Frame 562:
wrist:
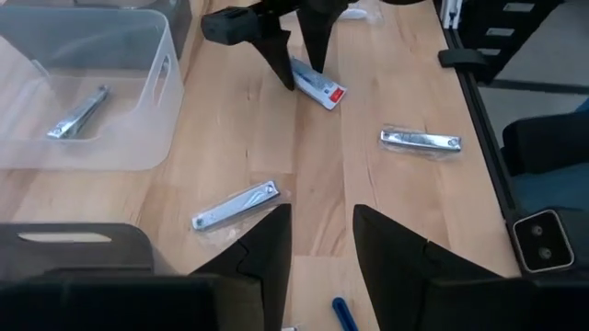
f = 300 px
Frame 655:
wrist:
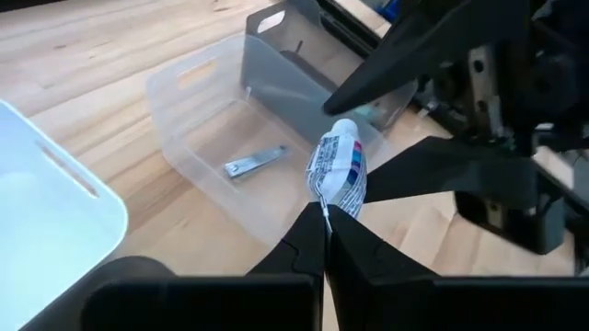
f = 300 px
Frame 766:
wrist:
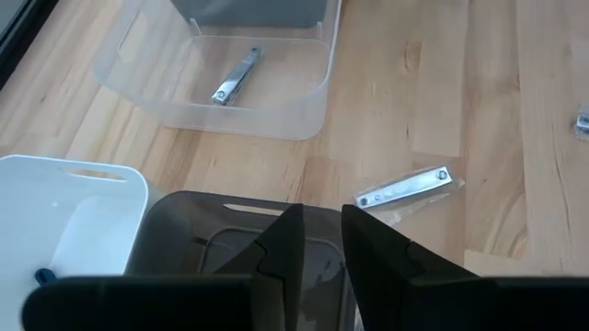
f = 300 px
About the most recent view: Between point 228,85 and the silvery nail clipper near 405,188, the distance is 0.194 m.
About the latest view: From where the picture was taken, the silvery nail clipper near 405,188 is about 0.249 m away.
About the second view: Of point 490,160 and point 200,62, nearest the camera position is point 490,160.
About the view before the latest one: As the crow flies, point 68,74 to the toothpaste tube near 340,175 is 0.322 m.
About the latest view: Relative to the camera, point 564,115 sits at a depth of 0.266 m.
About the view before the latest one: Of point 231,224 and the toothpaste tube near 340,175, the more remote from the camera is point 231,224.
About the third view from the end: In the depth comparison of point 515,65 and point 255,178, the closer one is point 255,178.
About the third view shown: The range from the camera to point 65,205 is 0.272 m.
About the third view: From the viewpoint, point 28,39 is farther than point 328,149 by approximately 0.102 m.
